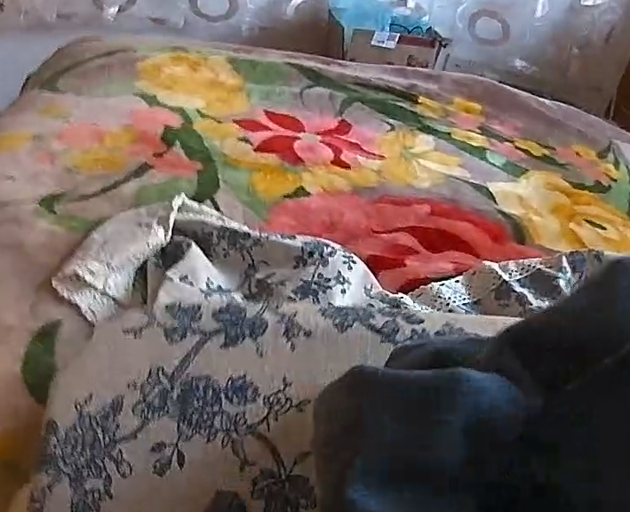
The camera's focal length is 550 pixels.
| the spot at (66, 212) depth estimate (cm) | 55.6 |
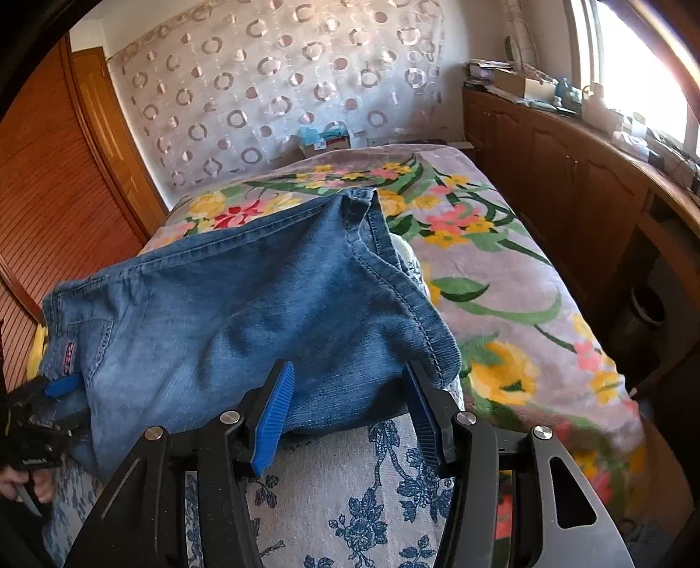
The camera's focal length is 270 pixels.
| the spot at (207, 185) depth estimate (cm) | 187.5 |
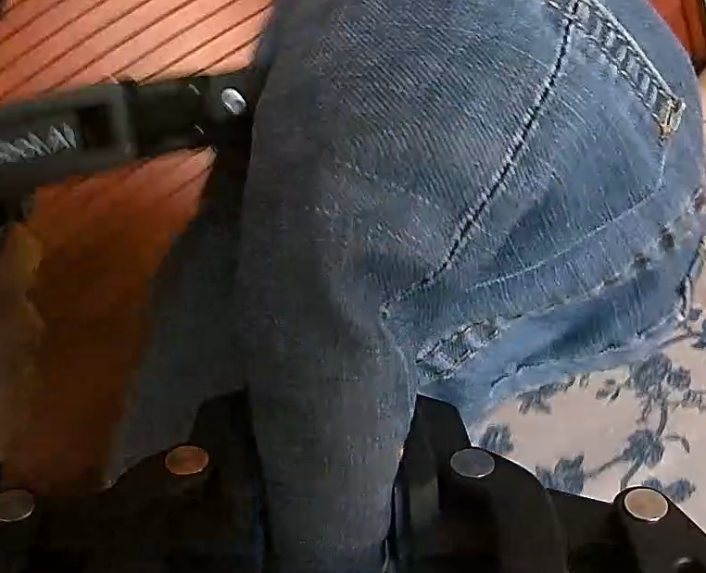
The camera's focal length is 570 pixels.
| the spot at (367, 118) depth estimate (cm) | 8.7 |
